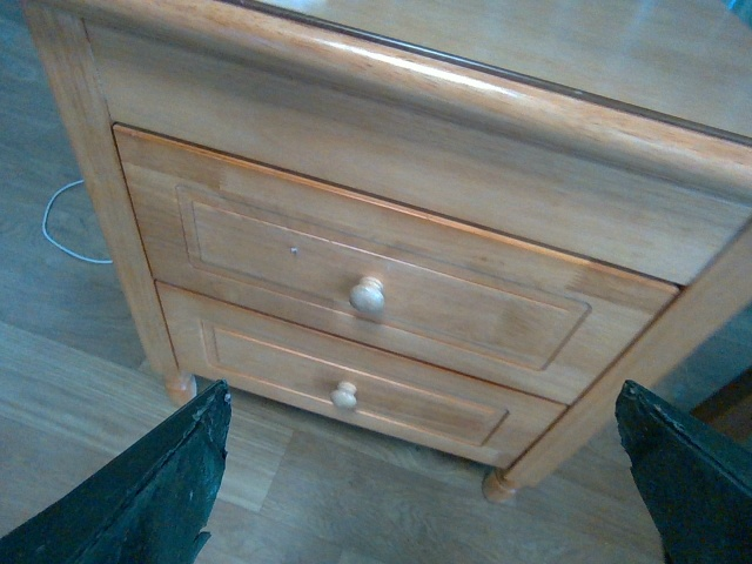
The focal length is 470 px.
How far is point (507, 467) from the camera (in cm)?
49.9
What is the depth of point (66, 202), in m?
0.829
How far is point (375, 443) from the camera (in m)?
0.614
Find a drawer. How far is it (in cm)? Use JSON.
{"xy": [288, 363], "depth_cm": 45.1}
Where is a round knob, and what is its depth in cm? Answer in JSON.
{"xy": [367, 296], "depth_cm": 32.6}
